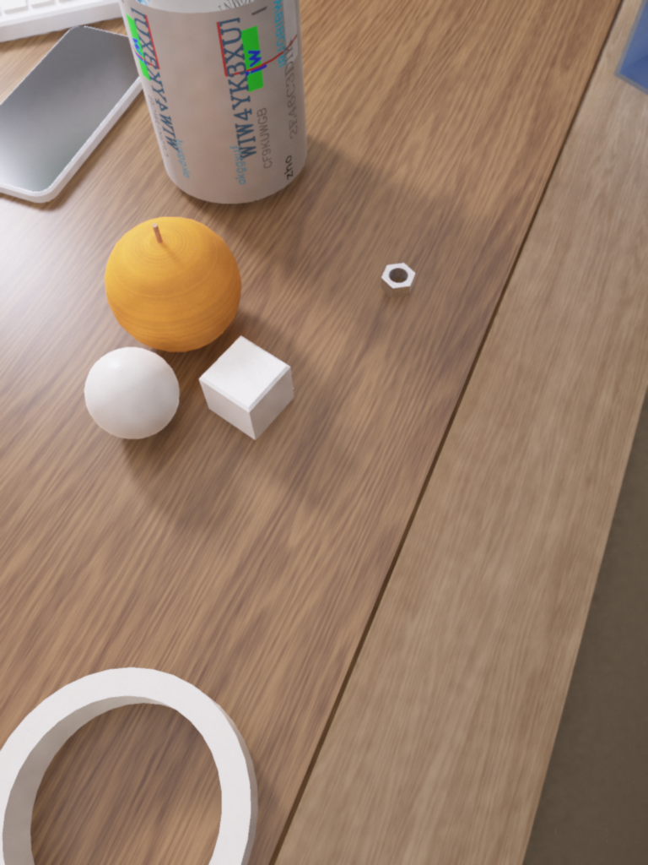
Point [90, 392] sits 11.9 in from the camera.
In this image, the depth of the cube located at [248, 387] is roughly 12.1 in.
The range from the camera to the ball located at [132, 393] is 11.7 in.
Looking at the phone located at [64, 111] and the nut located at [399, 274], the camera sits closer to the nut.
